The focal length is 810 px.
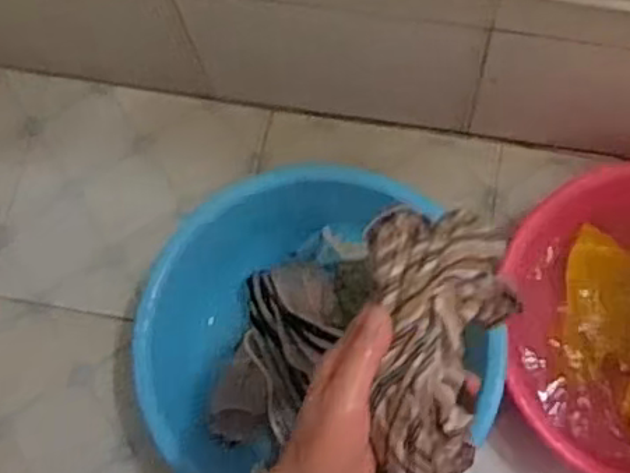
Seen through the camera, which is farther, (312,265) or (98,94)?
(98,94)

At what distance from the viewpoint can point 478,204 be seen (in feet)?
3.12

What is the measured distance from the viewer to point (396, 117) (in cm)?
99.7

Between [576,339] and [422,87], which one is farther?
[422,87]

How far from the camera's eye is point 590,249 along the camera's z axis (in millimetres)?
884

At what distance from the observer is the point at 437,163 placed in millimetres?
976

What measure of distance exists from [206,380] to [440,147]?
0.39m

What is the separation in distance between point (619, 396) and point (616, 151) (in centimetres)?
30.9

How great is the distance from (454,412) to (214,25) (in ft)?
2.04

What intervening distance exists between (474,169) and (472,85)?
3.89 inches

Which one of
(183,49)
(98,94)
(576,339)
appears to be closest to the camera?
(576,339)

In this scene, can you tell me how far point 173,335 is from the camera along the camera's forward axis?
84.7 cm

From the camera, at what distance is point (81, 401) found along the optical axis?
960 millimetres

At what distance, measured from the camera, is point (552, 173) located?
0.98 meters

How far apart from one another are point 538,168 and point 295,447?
2.106ft

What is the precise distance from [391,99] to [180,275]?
34.3 cm

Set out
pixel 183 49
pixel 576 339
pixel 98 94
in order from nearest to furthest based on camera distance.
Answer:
pixel 576 339
pixel 183 49
pixel 98 94

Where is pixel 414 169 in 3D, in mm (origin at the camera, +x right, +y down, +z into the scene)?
(120, -81, 979)

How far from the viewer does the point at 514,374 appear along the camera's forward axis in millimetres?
814

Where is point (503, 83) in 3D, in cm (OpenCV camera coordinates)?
(22.1, -18.1, 94.5)

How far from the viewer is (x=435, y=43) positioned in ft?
3.07

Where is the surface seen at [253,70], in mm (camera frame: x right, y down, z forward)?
(-74, -201, 992)

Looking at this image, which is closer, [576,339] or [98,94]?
[576,339]
